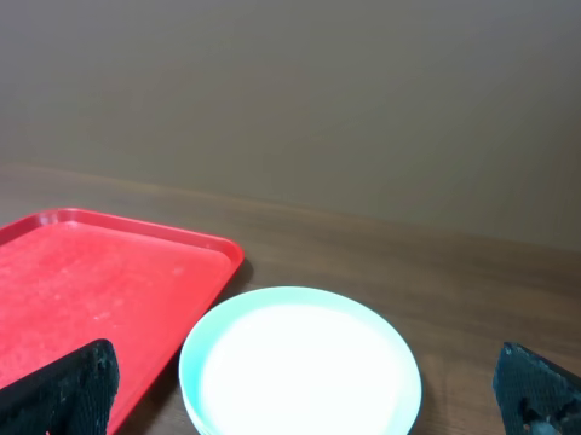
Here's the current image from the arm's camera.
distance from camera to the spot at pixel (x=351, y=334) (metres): 0.362
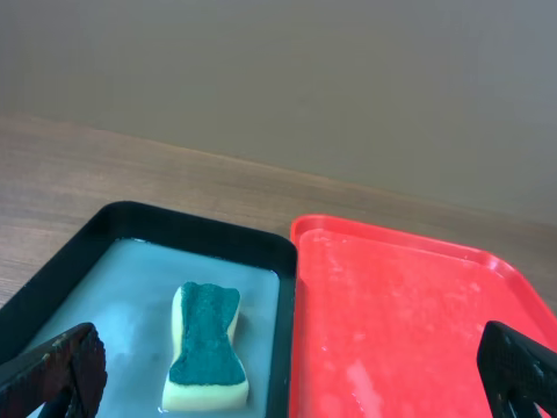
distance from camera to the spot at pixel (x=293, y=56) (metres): 0.542
